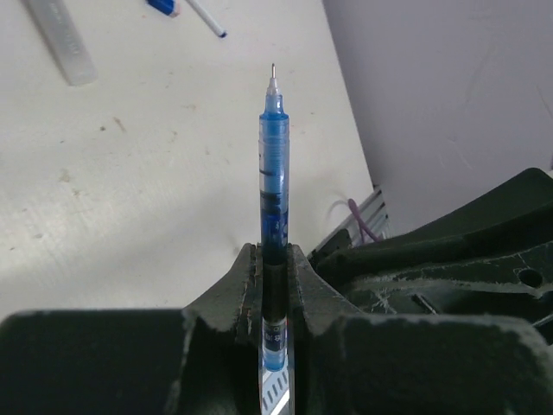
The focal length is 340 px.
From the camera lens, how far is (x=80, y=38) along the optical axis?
264mm

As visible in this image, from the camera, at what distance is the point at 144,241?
30.2 cm

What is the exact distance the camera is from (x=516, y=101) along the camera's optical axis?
0.561 metres

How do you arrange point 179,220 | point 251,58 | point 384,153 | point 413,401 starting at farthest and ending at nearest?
1. point 384,153
2. point 251,58
3. point 179,220
4. point 413,401

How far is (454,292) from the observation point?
0.133 metres

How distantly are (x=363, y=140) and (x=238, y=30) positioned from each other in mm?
386

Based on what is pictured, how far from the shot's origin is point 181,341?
0.036 m

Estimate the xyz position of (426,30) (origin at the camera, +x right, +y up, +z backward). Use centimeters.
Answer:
(26.4, 31.9, -59.3)

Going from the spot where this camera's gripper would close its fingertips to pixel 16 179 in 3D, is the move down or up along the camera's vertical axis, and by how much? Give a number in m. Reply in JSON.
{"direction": "up", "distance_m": 0.040}

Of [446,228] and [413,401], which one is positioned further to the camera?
[446,228]

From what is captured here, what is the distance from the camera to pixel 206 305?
0.267 feet

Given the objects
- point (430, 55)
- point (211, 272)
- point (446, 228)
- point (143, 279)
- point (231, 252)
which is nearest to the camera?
point (446, 228)

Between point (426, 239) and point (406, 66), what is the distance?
1.935 feet

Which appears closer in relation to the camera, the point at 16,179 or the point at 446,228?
the point at 446,228

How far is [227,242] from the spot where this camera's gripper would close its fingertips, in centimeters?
23.6

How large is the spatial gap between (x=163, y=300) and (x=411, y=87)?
58.2 cm

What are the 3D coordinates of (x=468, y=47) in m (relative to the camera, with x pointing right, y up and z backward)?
(0.326, 0.278, -0.570)

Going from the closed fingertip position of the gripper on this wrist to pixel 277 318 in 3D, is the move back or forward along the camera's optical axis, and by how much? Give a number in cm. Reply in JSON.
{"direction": "back", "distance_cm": 2.0}

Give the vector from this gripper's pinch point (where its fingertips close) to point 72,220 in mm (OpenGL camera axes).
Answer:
(-157, 10, -108)

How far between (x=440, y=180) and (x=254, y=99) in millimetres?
434

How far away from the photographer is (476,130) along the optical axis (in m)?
0.609

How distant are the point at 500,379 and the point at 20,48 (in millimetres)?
325

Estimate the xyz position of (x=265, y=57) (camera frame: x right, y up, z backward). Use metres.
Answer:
(-0.016, 0.214, -0.472)

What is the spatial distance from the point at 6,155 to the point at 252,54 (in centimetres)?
31.7

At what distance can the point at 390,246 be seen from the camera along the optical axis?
14.1 centimetres

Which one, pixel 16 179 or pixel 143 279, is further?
pixel 143 279

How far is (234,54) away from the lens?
0.422m
